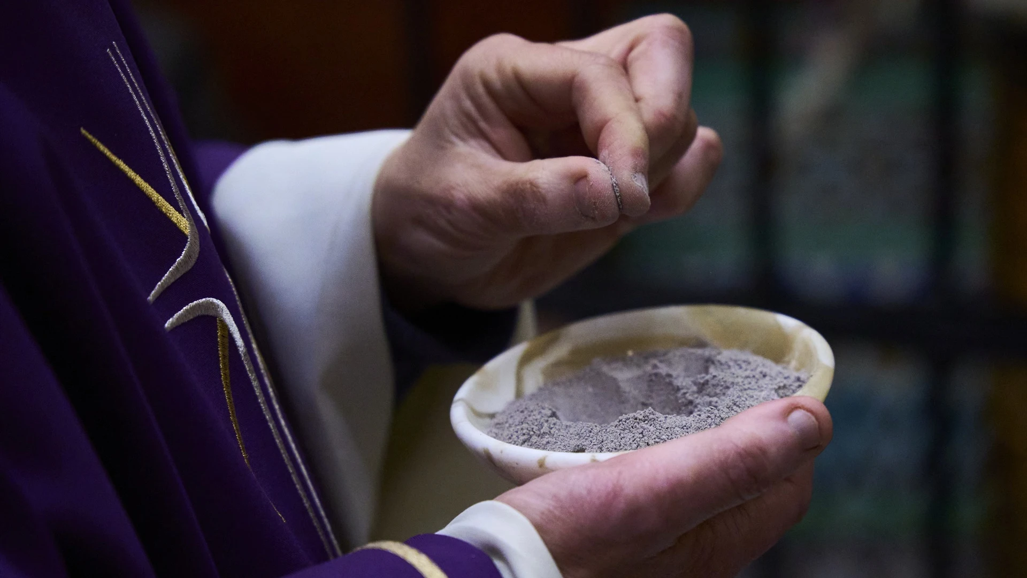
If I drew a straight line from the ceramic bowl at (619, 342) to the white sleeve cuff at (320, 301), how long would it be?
Roughly 118 mm.

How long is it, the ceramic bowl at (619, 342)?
Roughly 133 mm.

